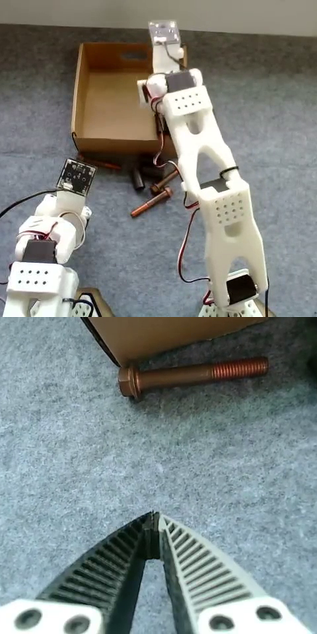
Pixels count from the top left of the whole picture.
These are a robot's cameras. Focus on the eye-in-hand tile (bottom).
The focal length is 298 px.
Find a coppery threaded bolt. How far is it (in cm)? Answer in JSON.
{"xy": [190, 375], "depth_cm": 14.2}
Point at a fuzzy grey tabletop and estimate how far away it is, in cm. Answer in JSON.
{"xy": [37, 449], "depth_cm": 15.5}
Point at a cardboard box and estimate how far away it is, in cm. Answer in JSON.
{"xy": [170, 329], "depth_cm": 13.5}
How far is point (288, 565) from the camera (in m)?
0.12
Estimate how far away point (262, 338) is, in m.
0.14
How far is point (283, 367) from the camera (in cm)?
14.0
